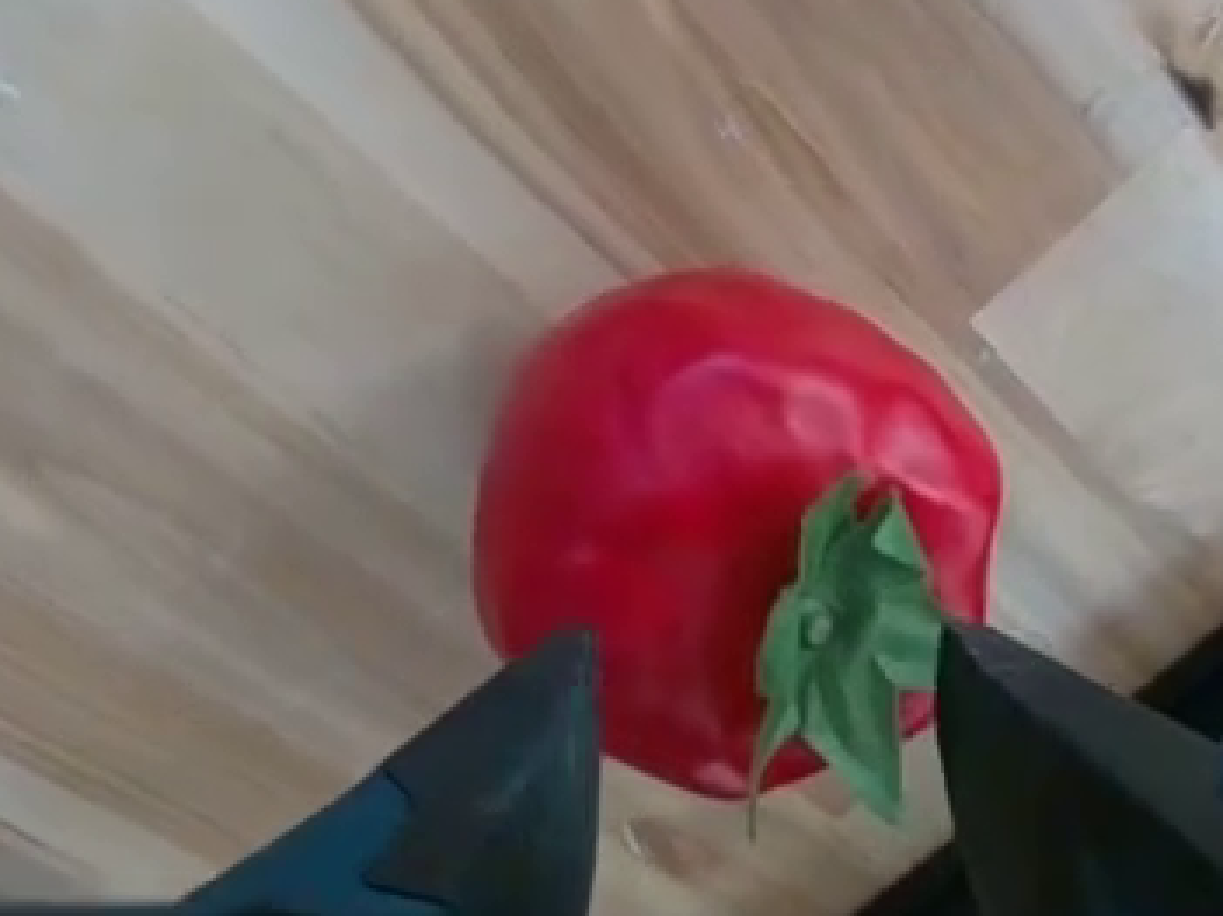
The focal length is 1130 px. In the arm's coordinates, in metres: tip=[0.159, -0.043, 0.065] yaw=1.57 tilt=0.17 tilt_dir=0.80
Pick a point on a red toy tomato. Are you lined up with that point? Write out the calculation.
Red toy tomato: at (743, 475)
Spot straight below the gripper: (755, 565)
Error right in the image ≈ -0.001 m
Error up in the image ≈ 0.009 m
Image right, in the arm's axes = (cos(yaw), sin(yaw)) = (cos(1.57), sin(1.57)) = (0.001, 1.000)
Image up, in the arm's axes = (-sin(yaw), cos(yaw)) = (-1.000, 0.001)
Move = error right × image right + error up × image up = -0.001 × (0.001, 1.000) + 0.009 × (-1.000, 0.001) = (-0.009, -0.001) m
New position = tip + move = (0.159, -0.043) + (-0.009, -0.001) = (0.150, -0.044) m
Distance to move = √((-0.009)² + (-0.001)²) = 0.009 m
Lined up (within 0.02 m)? 0.009 < 0.02, so yes
